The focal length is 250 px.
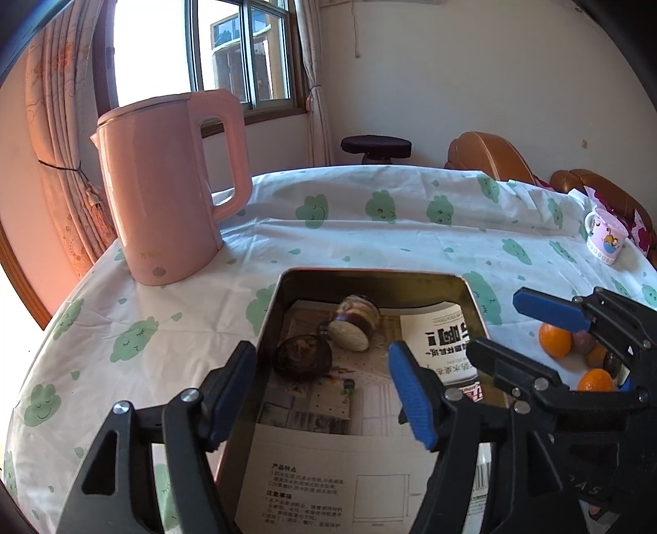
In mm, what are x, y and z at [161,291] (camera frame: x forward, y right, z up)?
(251, -187, -12)

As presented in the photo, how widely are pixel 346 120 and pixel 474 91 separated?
1.309m

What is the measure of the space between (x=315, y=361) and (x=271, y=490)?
92 millimetres

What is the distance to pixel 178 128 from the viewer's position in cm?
19.3

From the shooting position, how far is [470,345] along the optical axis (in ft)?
0.362

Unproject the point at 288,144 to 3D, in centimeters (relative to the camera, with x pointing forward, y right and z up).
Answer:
(175.8, -26.2, 107.1)

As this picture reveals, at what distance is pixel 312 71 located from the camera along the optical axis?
1.586 metres

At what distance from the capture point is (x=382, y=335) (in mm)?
195

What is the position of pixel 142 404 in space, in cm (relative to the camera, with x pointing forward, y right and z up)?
(14.6, -14.4, -10.0)

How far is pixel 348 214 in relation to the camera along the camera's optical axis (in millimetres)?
339

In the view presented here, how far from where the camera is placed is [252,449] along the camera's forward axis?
5.06 inches

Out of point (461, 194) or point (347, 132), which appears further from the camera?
point (347, 132)

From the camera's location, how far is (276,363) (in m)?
0.164

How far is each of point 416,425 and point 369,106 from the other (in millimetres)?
2552

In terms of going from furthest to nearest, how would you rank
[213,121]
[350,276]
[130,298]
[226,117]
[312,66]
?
1. [312,66]
2. [213,121]
3. [130,298]
4. [226,117]
5. [350,276]

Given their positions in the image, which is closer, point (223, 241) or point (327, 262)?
point (327, 262)

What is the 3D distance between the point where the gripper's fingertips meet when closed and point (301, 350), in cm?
3.7

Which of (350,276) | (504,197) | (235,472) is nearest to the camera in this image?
(235,472)

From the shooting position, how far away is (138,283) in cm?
26.3

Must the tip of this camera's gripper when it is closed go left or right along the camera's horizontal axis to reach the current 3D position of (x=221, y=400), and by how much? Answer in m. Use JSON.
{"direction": "left", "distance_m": 0.034}

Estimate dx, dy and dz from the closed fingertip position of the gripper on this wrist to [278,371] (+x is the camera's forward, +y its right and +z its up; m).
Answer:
(0.032, -0.029, -0.027)

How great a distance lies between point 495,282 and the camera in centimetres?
23.2

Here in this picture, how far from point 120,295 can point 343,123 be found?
97.14 inches

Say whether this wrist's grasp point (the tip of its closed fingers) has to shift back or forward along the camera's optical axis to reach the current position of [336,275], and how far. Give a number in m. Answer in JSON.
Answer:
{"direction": "forward", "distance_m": 0.068}

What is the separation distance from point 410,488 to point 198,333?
20.6cm

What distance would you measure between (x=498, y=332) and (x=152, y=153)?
37.7cm

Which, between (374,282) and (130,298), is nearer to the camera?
(374,282)
